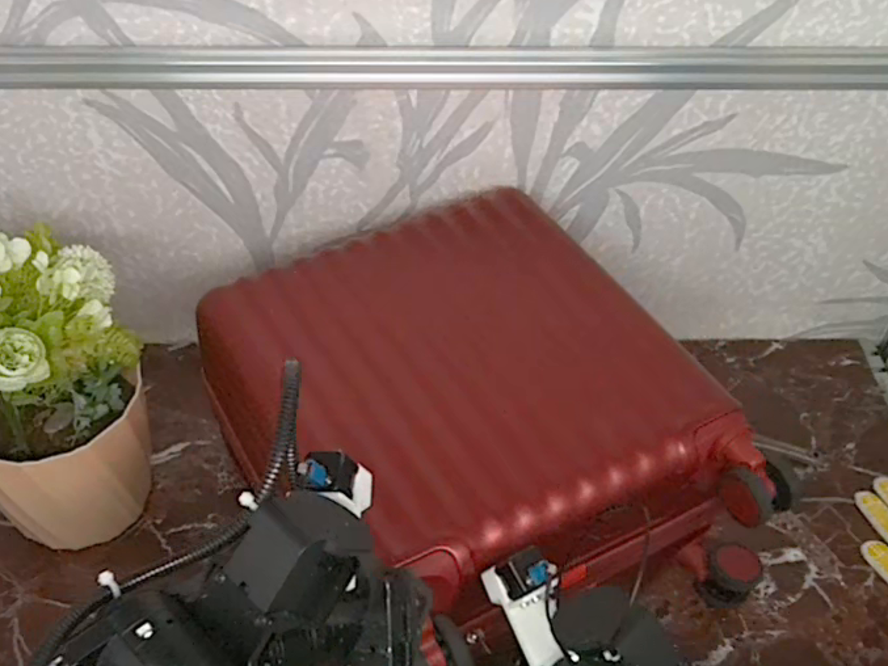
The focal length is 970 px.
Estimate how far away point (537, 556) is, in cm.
74.1
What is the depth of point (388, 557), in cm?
74.5
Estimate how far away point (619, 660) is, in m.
0.62
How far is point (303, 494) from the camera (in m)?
0.56
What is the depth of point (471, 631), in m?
0.83
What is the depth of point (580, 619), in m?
0.65
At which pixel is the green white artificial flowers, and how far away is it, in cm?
(54, 361), 86.2 cm
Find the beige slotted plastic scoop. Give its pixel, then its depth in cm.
(779, 408), 117.8 cm
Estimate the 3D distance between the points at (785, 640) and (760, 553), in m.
0.10
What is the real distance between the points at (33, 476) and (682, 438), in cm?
59.5
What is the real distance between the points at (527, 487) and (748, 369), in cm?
55.2
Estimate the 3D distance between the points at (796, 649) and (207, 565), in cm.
68.0
